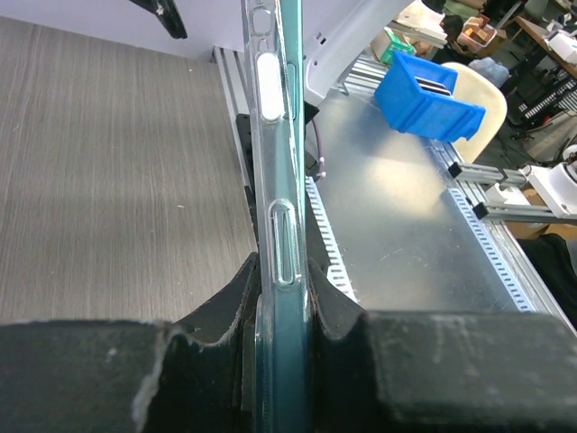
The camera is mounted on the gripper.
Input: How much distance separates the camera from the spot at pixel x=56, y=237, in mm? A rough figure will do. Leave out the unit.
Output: 382
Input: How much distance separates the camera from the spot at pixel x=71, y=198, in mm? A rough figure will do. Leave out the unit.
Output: 415
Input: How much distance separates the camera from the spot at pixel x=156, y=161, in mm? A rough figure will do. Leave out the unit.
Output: 498
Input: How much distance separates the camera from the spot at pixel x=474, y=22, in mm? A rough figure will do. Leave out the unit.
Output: 3071
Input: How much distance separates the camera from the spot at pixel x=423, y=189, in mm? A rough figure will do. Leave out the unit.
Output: 718
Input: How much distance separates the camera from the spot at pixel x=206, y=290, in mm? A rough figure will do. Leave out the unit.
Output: 416
